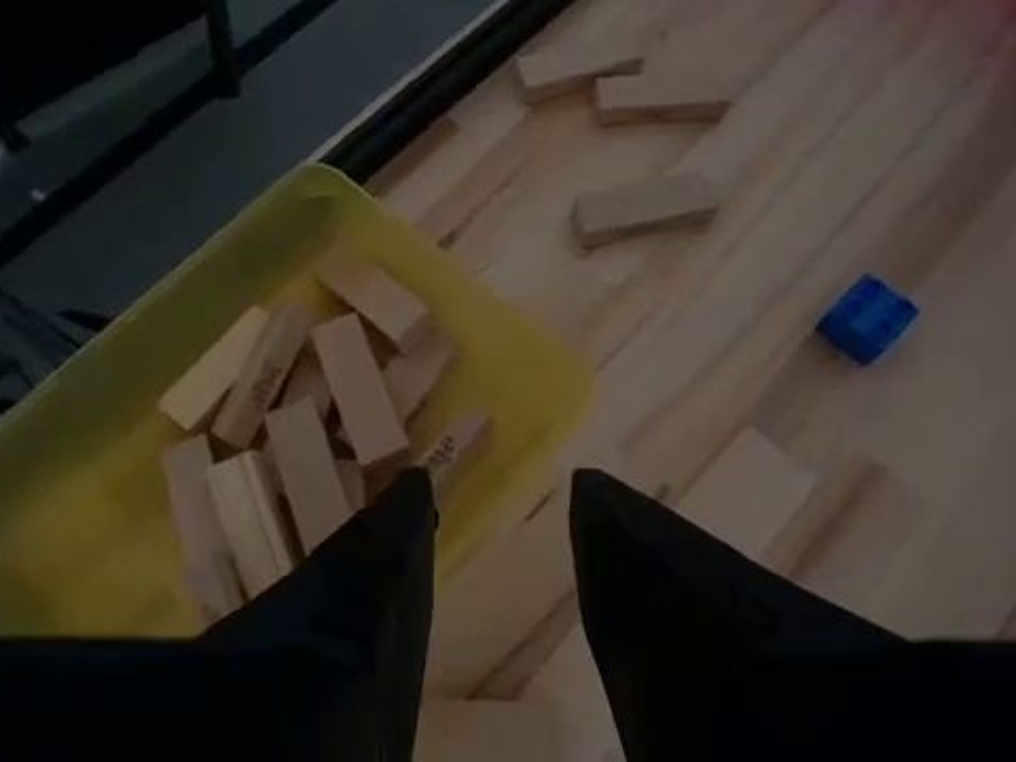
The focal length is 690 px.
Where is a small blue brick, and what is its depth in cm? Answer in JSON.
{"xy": [873, 314], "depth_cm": 33.8}
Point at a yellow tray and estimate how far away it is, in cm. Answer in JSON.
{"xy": [30, 532], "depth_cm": 34.0}
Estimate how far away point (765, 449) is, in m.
0.335
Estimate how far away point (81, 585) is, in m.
0.330
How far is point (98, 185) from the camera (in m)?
1.490
